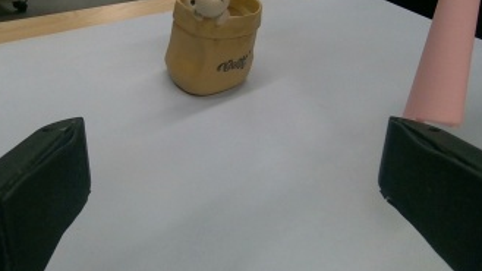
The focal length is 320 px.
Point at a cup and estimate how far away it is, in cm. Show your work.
Position in the image: (213, 46)
Opposite edges: (174, 21), (255, 39)
Size in the image = sqrt((255 - 174)**2 + (39 - 21)**2) = 83 px
True size ~ 7.5 cm
Depth = focal length * true size / size in the image = 320 * 7.5 / 83 = 28.9 cm
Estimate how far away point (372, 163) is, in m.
0.256
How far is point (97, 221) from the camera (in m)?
0.194
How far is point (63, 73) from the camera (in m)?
0.306
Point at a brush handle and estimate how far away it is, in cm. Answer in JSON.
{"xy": [446, 46], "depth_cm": 18.6}
